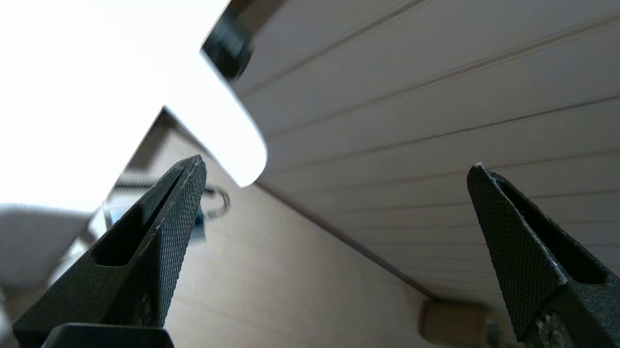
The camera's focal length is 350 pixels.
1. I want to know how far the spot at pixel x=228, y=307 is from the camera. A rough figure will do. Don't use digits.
ninety-seven centimetres
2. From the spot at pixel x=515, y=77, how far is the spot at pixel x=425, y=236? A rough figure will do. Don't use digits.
sixty-two centimetres
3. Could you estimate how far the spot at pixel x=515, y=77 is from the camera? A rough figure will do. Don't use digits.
forty-six centimetres
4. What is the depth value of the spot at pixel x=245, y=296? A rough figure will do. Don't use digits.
one hundred one centimetres
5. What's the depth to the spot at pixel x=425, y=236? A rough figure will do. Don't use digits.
ninety-nine centimetres
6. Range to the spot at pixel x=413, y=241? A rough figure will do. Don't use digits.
one hundred six centimetres
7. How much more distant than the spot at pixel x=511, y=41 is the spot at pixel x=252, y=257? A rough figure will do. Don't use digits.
sixty-two centimetres
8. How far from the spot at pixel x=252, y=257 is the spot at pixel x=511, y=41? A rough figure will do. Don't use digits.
eighty-five centimetres
